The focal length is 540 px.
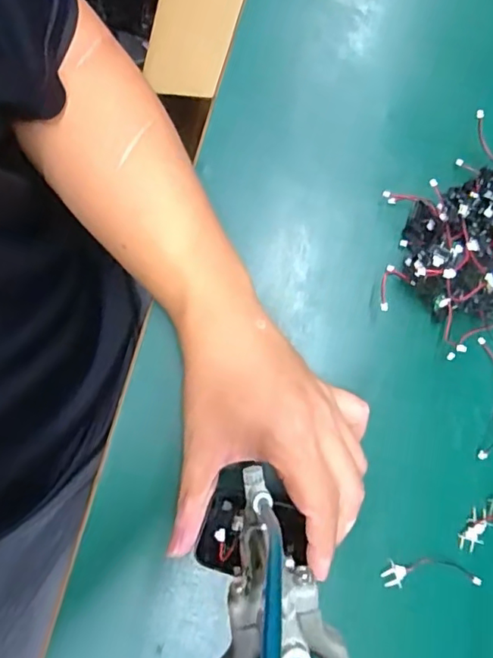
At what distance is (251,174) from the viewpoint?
0.408m

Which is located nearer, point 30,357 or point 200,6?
point 30,357

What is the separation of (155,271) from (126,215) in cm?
4.0

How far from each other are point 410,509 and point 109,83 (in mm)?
343

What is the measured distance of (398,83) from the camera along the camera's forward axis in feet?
1.333

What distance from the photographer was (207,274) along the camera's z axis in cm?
34.8

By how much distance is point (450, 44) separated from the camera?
409 mm

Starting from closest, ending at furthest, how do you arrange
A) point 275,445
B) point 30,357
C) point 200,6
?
point 275,445 → point 30,357 → point 200,6

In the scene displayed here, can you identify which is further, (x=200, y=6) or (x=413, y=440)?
(x=200, y=6)

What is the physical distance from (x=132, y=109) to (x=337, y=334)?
208mm

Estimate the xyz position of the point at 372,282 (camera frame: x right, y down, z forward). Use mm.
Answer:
(92, -34, 390)

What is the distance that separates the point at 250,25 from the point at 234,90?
57 mm

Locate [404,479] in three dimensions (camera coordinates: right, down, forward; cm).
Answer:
(10.8, 9.9, 38.6)

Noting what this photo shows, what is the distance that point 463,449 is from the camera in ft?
1.252

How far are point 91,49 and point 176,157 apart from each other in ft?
0.282

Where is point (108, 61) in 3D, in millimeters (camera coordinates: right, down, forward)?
(-90, -173, 337)

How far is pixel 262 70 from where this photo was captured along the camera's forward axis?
41.1 centimetres

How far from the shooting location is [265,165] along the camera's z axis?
0.409 m

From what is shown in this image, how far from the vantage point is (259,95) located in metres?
0.412

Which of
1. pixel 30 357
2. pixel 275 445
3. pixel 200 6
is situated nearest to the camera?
pixel 275 445

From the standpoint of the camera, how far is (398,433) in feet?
1.268

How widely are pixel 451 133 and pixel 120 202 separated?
0.258 m

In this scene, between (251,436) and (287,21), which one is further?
(287,21)
